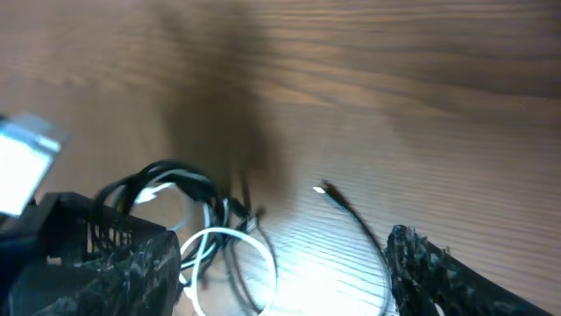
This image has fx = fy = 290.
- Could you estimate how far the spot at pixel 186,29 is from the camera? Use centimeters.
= 32.9
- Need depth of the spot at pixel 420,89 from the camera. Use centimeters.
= 22.7
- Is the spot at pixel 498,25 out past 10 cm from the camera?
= yes
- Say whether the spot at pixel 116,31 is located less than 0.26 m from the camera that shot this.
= no
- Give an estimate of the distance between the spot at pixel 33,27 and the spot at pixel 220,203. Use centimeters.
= 45.7
